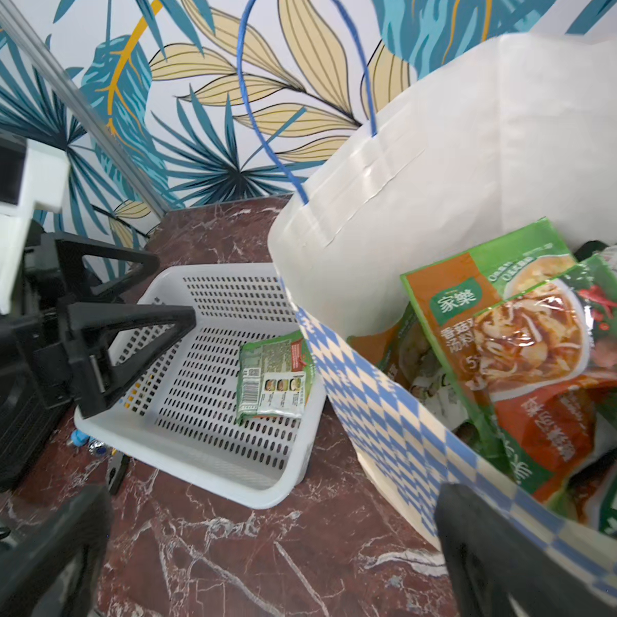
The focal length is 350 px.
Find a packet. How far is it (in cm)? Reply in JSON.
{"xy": [277, 371], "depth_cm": 49.3}
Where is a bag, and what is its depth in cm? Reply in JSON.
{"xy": [613, 135], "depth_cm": 24.9}
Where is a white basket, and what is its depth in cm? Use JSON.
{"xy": [171, 425], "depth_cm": 52.9}
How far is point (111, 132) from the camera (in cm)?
85.5
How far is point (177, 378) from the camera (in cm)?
57.6
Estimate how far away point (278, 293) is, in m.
0.496
